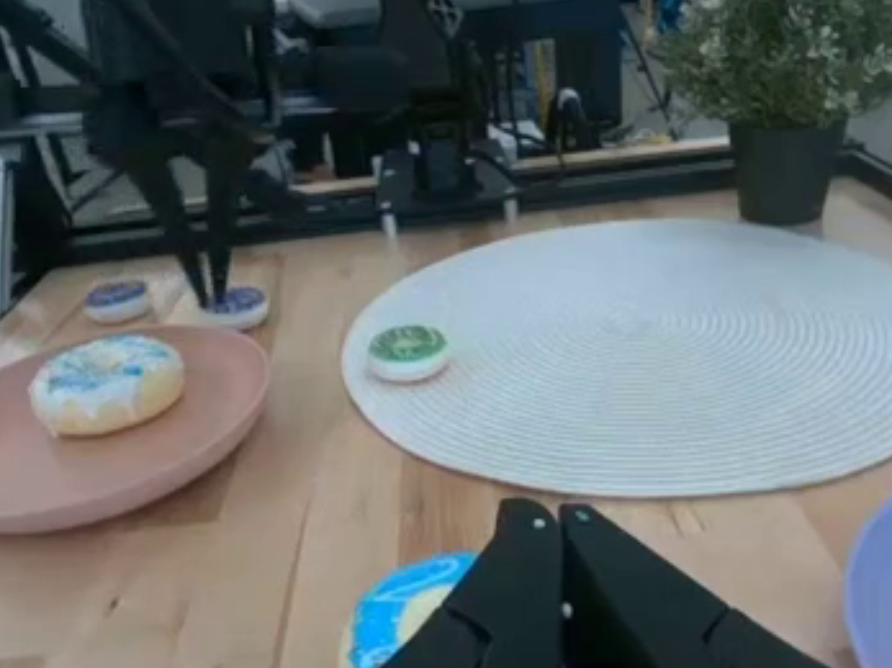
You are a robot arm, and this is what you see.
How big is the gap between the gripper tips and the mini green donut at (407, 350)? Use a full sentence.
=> From the fingertips, the distance to the mini green donut at (407, 350) comes to 39.4 centimeters.
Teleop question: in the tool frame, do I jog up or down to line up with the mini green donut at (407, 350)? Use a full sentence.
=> In the tool frame, pointing straight at the mini green donut at (407, 350) requires the gripper to move down.
